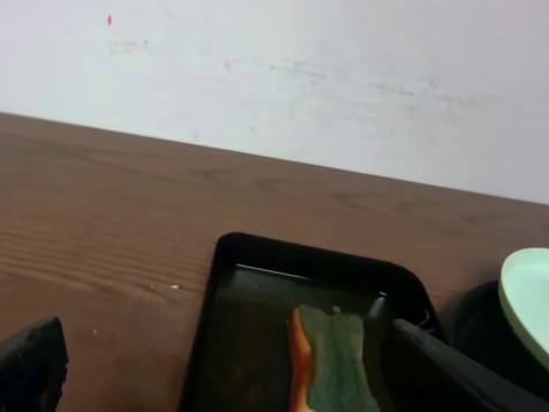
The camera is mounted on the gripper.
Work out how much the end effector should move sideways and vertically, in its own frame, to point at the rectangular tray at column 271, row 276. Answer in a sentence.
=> It's 45 millimetres to the right and 147 millimetres down in the gripper's frame.
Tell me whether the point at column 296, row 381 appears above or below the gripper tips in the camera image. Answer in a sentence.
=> In the camera image, the point at column 296, row 381 is below the gripper tips.
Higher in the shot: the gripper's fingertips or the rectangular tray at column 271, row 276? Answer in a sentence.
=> The rectangular tray at column 271, row 276 is higher in the shot.
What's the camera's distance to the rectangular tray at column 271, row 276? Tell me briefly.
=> Roughly 360 millimetres from the viewpoint.
